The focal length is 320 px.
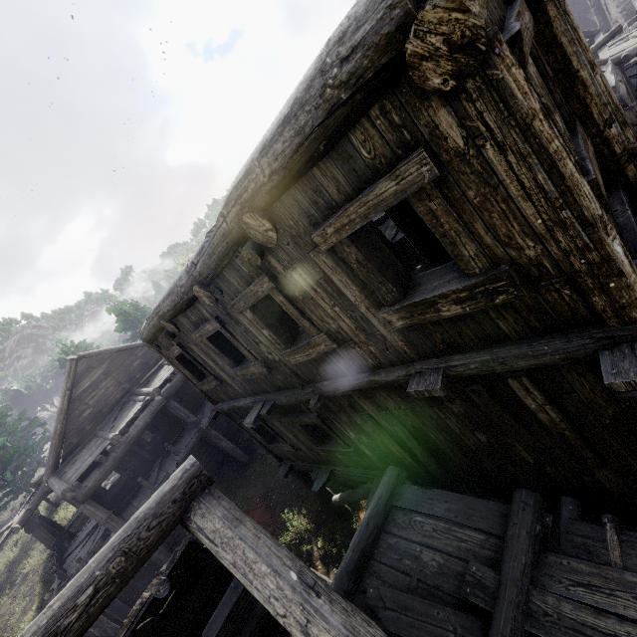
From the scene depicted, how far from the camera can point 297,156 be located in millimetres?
2713

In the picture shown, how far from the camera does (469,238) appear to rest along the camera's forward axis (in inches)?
99.3

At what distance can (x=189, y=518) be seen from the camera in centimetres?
365

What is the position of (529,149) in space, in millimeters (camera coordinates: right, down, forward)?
(1323, -1060, 2002)

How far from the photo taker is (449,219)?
98.0 inches

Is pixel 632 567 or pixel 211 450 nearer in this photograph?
pixel 632 567

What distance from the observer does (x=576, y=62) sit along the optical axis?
10.3ft

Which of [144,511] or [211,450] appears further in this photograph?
[211,450]

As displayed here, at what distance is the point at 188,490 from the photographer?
146 inches

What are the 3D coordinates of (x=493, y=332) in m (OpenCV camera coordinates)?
(1.72, 0.14, 3.14)

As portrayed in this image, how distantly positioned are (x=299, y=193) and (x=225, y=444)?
48.6 ft

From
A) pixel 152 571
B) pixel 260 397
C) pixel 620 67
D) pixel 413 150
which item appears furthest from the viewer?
pixel 620 67

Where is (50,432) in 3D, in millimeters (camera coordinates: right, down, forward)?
(-36740, 15610, 43625)

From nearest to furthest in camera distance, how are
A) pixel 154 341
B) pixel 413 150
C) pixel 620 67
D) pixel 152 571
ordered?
1. pixel 413 150
2. pixel 154 341
3. pixel 152 571
4. pixel 620 67

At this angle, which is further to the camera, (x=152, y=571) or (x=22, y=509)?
(x=22, y=509)

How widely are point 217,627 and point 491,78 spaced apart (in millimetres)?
7967

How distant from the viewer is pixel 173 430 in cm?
1623

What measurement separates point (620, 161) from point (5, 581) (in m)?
36.1

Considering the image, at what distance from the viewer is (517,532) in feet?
12.2

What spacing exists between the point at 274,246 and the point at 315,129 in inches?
56.6

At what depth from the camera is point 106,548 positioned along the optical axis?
3.33m

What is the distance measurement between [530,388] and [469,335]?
2.69ft

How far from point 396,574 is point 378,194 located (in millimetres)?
4921
